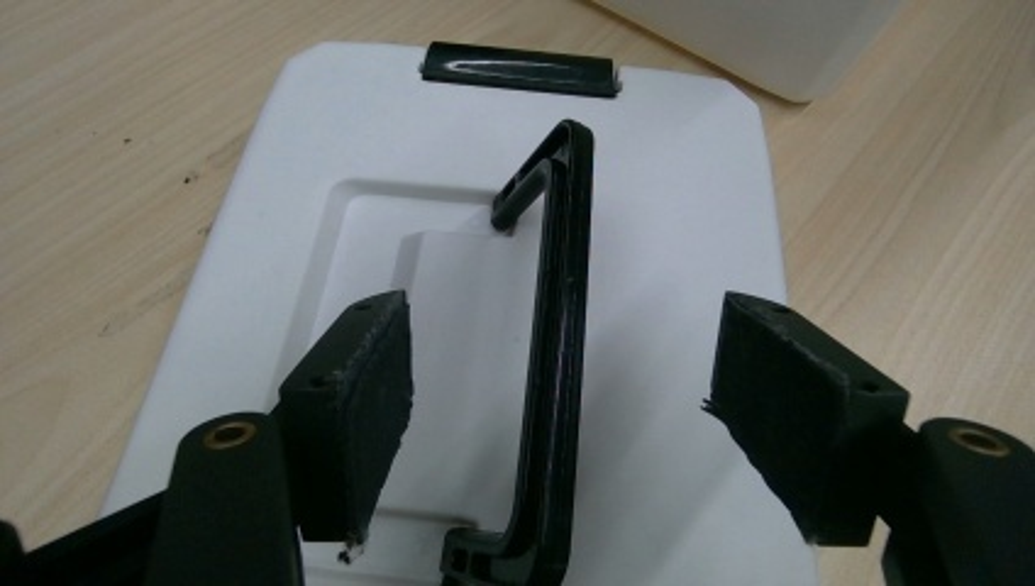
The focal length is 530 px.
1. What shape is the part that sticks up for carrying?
A squared-off U shape
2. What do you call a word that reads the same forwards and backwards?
A palindrome
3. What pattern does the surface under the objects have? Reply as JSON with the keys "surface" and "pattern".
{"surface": "table", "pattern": "light wood grain"}
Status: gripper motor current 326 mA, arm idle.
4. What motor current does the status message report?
326 mA
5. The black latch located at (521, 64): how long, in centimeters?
6.8 cm.
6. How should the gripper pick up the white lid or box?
Close the jaws around the middle of the raised black handle and lift straight up slowly.
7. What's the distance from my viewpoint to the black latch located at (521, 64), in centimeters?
18.7 cm.
